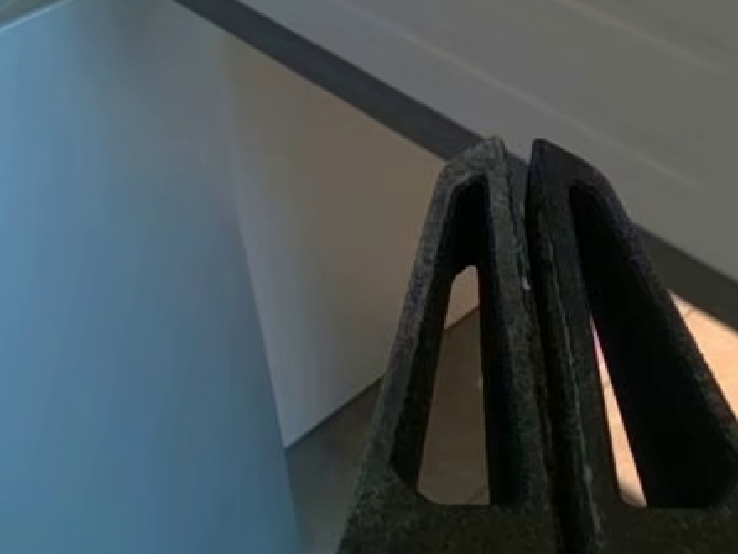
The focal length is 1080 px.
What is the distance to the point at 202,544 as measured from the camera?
1.096m

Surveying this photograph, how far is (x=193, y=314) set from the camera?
93.3 centimetres

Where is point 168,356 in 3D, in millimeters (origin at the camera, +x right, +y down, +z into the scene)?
(-168, 66, 936)

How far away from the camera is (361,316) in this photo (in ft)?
4.025

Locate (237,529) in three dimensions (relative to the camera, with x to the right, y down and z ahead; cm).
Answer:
(-13.1, 25.3, 112.5)

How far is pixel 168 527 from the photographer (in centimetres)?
104.7

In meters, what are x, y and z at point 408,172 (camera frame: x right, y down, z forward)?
(0.043, -0.112, 1.149)

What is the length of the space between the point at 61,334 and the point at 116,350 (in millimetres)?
57

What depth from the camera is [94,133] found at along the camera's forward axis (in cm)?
77.7

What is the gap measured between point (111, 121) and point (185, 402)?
292 mm

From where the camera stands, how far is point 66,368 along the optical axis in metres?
0.866

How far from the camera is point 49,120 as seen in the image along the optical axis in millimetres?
750

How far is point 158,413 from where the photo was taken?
96.2 cm

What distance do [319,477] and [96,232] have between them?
552mm

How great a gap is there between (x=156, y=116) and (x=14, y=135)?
109 millimetres

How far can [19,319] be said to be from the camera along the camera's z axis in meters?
0.814
